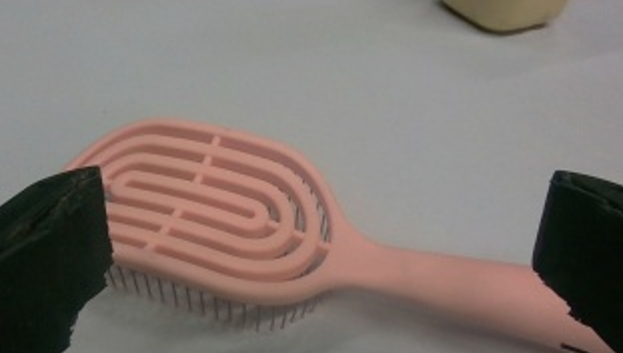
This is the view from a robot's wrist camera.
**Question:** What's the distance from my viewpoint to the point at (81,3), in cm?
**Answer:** 33.5

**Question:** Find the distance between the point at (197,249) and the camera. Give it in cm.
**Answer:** 14.5

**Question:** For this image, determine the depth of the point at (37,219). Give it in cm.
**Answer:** 6.5

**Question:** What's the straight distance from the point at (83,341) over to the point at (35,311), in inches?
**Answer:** 4.1

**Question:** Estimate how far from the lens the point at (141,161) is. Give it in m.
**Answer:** 0.169

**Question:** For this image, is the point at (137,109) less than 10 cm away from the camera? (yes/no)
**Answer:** no

